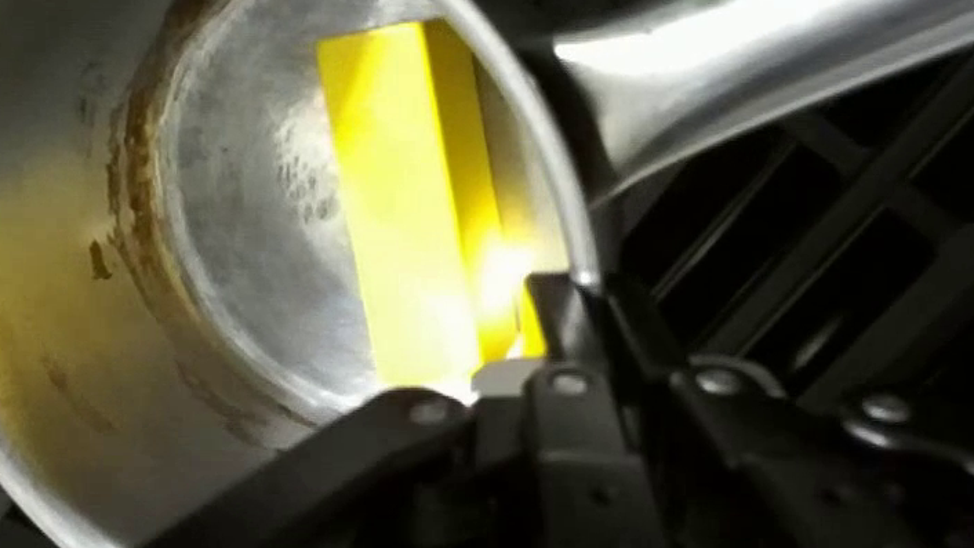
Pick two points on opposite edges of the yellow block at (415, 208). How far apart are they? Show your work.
Physical size ~ 3.4 cm
Opposite edges: (348, 223), (493, 192)
Size in the image = sqrt((493 - 348)**2 + (223 - 192)**2) = 148 px
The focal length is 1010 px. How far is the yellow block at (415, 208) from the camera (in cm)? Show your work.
Distance from the camera = focal length * physical size / size in the image = 1010 * 3.4 / 148 = 23.2 cm
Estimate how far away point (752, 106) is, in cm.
17.1
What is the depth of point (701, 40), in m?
0.168
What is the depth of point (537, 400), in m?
0.123
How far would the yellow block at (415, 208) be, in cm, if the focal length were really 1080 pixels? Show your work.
Distance from the camera = focal length * physical size / size in the image = 1080 * 3.4 / 148 = 24.8 cm
